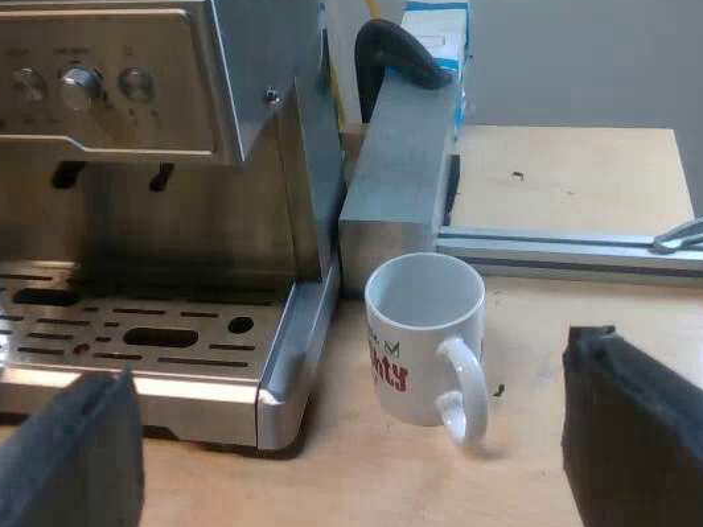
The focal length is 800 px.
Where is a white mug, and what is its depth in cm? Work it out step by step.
Pixel: (424, 299)
Edge pixels: (423, 252), (428, 424)
Size in pixels = sqrt((428 - 423)^2 + (424 - 252)^2) = 172 px
True size: about 12.1 cm
Distance = focal length * true size / size in pixels = 800 * 12.1 / 172 = 56.3 cm
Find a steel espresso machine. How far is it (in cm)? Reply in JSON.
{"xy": [115, 108], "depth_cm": 44.6}
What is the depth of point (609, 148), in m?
0.847
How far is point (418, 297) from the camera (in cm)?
59.7
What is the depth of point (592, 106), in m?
1.503
